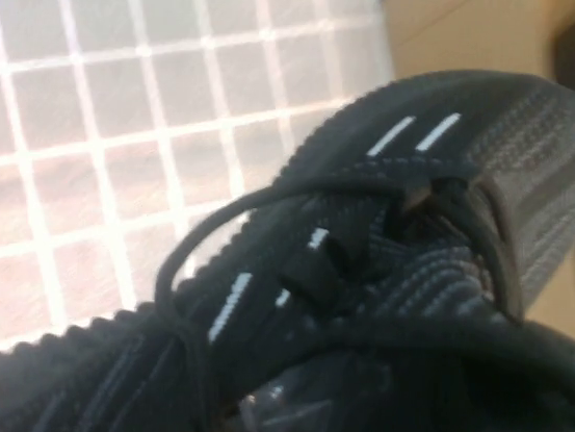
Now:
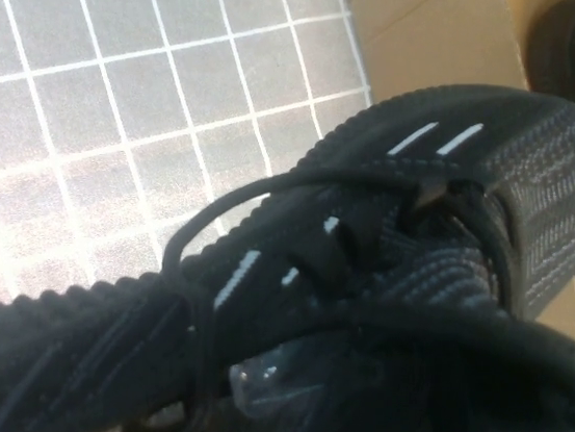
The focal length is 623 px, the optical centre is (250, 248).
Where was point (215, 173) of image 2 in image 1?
[241, 167]
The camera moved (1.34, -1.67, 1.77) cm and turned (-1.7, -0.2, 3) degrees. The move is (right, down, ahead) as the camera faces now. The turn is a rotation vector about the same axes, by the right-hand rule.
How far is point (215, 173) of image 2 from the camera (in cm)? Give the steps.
Same point in image 1: (241, 167)
Lens distortion: small
With the camera's turn undone = (241, 167) rotated by (1.7, 0.2, -3) degrees = (238, 149)
Disparity in y = 149 - 173 = -24 px
Pixels from centre = 149 - 248 = -99 px
Depth = (focal length * move down - pixels from centre * move ahead) / disparity = (623 * (-1.67) - (-99) * 1.77) / (-24) = (-1040.41 - (-175.23)) / (-24) = -865.18 / (-24) = 36.0 cm
